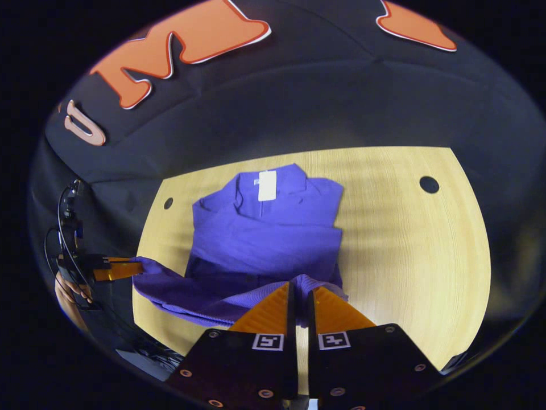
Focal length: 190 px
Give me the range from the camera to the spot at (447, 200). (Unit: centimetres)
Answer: It's 29.2 centimetres away.
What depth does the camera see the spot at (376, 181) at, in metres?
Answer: The camera is 0.393 metres from the spot at (376, 181).
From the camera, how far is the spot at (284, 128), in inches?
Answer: Roughly 15.8 inches from the viewpoint.
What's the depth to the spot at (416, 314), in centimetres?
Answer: 20.4 centimetres, roughly.
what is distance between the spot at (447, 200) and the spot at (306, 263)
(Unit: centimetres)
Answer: That's roughly 38.9 centimetres.
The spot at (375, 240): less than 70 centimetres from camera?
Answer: yes
